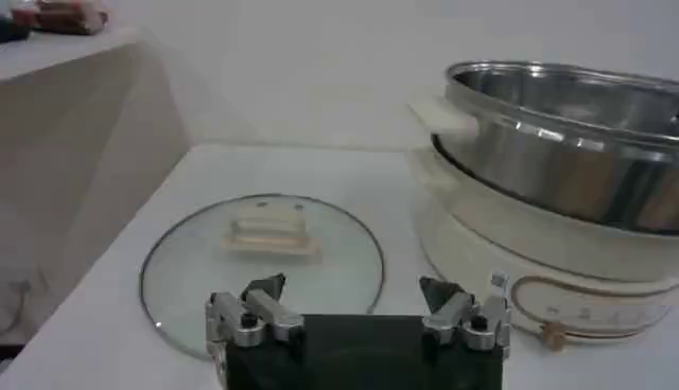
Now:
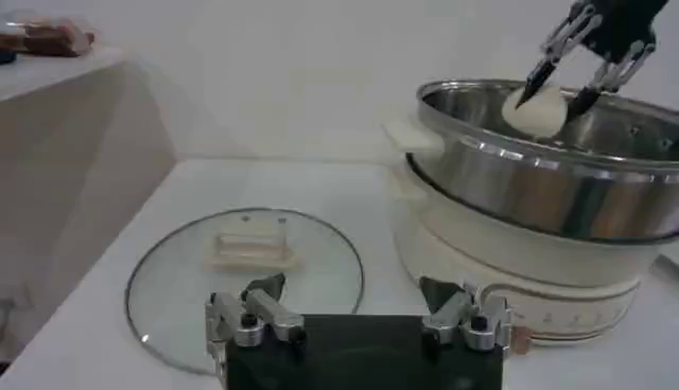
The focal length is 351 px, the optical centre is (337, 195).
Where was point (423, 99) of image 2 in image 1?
[454, 77]
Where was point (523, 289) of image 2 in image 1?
[559, 282]
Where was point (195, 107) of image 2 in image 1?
[209, 91]
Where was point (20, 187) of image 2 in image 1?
[35, 170]
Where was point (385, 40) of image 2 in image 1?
[407, 22]
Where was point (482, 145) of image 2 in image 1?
[518, 125]
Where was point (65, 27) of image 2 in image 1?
[78, 3]
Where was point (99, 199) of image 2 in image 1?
[112, 184]
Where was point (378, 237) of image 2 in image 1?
[397, 226]
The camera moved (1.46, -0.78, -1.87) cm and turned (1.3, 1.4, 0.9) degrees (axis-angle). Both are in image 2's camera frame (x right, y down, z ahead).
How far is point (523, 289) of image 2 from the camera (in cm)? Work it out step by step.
In image 1: (559, 282)
Lens distortion: small
Without the rotation = (559, 282) rotated by (-1.3, -1.4, -0.9) degrees = (550, 286)
Parallax in x = 550 − 523 = 27 px
Pixels from centre = 550 − 337 = 213 px
Depth = (focal length × move right − pixels from centre × move ahead) / parallax = (351 × 1.46 − 213 × (-1.87)) / 27 = (512.46 − (-398.31)) / 27 = 910.77 / 27 = 33.7 cm
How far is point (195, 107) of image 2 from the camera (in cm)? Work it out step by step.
In image 1: (209, 91)
Lens distortion: small
Without the rotation = (209, 91) rotated by (-1.3, -1.4, -0.9) degrees = (198, 101)
Parallax in y = 101 − 107 = -6 px, too small to triangulate
Depth by eye ≈ 68.5 cm
